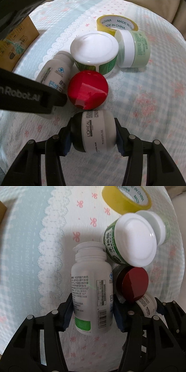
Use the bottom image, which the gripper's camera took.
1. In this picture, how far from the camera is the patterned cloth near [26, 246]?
9.1 cm
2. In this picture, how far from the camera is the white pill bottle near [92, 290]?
8.7 cm
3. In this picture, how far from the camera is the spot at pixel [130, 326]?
6.7 cm
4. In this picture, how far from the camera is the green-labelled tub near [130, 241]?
7.9 cm
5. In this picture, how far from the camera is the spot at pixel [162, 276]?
16.6 cm
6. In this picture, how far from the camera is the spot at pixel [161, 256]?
15.7 cm
